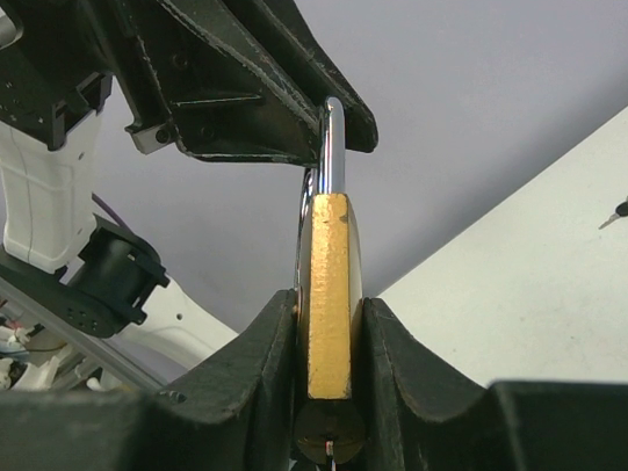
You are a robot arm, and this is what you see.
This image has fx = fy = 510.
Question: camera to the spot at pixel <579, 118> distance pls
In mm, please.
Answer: Depth: 842 millimetres.

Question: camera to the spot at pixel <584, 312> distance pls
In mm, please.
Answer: Depth: 584 millimetres.

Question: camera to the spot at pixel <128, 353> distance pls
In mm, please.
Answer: Depth: 829 millimetres.

